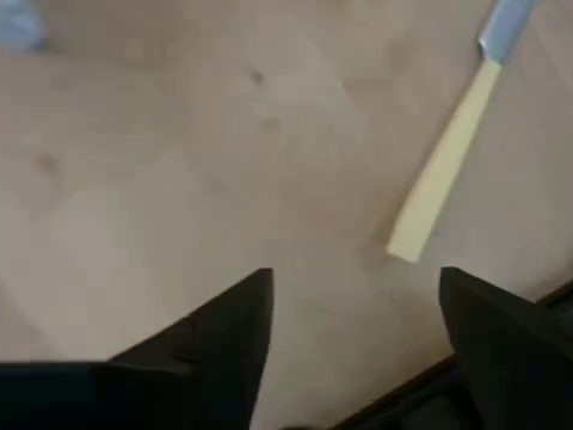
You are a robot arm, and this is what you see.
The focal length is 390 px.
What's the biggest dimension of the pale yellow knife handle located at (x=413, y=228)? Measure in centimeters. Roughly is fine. Measured along its longest side, the pale yellow knife handle located at (x=413, y=228) is about 12 centimeters.
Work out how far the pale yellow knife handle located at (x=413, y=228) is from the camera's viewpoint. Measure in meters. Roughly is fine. The estimated depth of the pale yellow knife handle located at (x=413, y=228) from the camera is 0.22 meters.
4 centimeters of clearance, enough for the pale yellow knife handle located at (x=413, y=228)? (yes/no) Yes.
